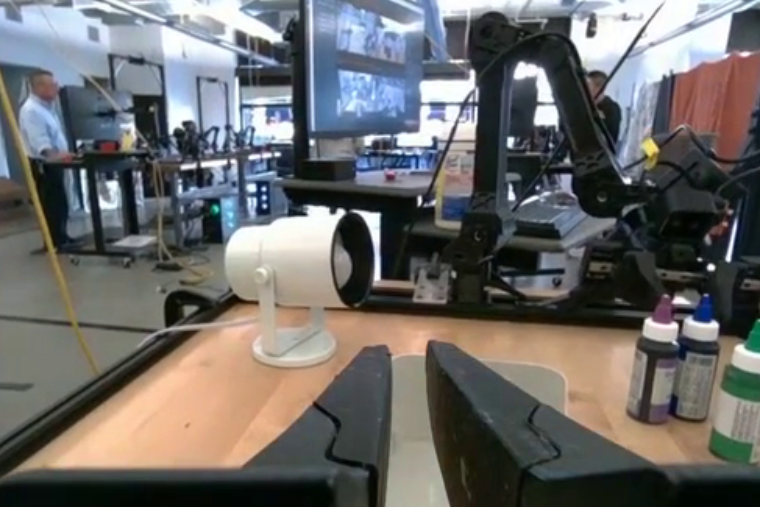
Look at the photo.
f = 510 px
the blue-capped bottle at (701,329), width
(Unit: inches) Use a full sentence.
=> From the image, the width of the blue-capped bottle at (701,329) is estimated at 1.3 inches.
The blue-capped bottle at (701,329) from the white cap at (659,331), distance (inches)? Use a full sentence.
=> The vector from the blue-capped bottle at (701,329) to the white cap at (659,331) has a length of 1.7 inches.
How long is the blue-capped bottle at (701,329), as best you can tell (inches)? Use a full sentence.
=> A ruler laid along the blue-capped bottle at (701,329) would read about 4.7 inches.
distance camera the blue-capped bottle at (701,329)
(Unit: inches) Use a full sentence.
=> The blue-capped bottle at (701,329) appears at a camera distance of 18.2 inches.
